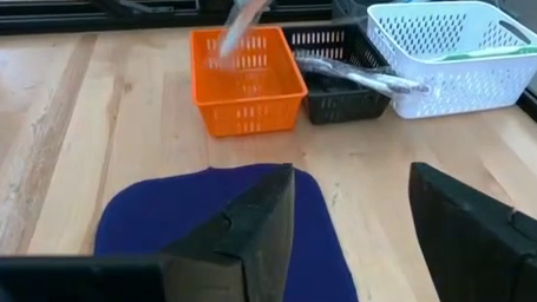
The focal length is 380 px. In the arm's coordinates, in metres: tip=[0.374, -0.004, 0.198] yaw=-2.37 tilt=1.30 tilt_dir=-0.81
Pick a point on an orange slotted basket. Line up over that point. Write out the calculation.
Orange slotted basket: at (247, 86)
Where the gripper would land: below the image
Error right in the image ≈ -0.087 m
Error up in the image ≈ 0.331 m
Image right, in the arm's axes = (cos(yaw), sin(yaw)) = (cos(-2.37), sin(-2.37)) = (-0.717, -0.697)
Image up, in the arm's axes = (-sin(yaw), cos(yaw)) = (0.697, -0.717)
Move = error right × image right + error up × image up = -0.087 × (-0.717, -0.697) + 0.331 × (0.697, -0.717) = (0.293, -0.177) m
New position = tip + move = (0.374, -0.004) + (0.293, -0.177) = (0.667, -0.181) m
Length of the move = √(0.293² + (-0.177)²) = 0.342 m
Lined up already (within 0.02 m)? 0.342 ≥ 0.02, so no
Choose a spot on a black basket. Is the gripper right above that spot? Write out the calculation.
Black basket: at (341, 100)
Where the gripper would land: below the image
Error right in the image ≈ 0.026 m
Error up in the image ≈ 0.259 m
Image right, in the arm's axes = (cos(yaw), sin(yaw)) = (cos(-2.37), sin(-2.37)) = (-0.717, -0.697)
Image up, in the arm's axes = (-sin(yaw), cos(yaw)) = (0.697, -0.717)
Move = error right × image right + error up × image up = 0.026 × (-0.717, -0.697) + 0.259 × (0.697, -0.717) = (0.162, -0.204) m
New position = tip + move = (0.374, -0.004) + (0.162, -0.204) = (0.536, -0.208) m
Length of the move = √(0.162² + (-0.204)²) = 0.260 m
Lined up (within 0.02 m)? 0.260 ≥ 0.02, so no
